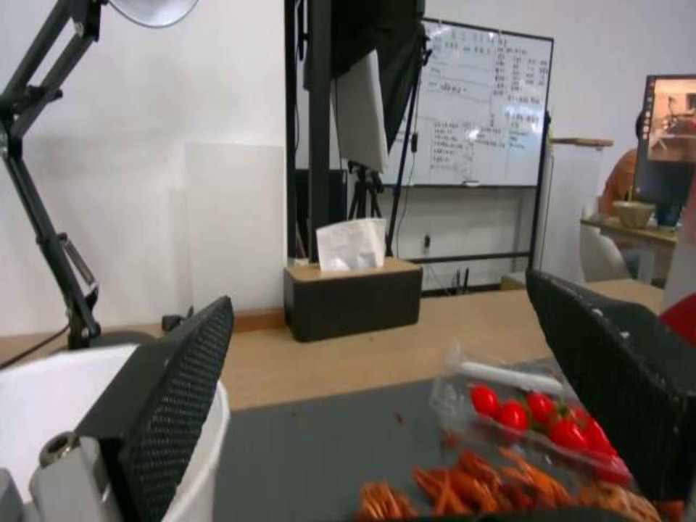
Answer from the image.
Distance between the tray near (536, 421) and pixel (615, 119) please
Roughly 3609 millimetres in a straight line.
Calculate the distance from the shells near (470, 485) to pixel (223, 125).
Around 510 millimetres, point to point.
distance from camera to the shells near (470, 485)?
Estimated at 288 millimetres.
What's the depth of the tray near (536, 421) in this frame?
That's 372 millimetres.
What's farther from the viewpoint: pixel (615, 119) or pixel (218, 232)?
Pixel (615, 119) is farther.
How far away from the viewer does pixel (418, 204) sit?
The camera is 2836 millimetres from pixel (418, 204).
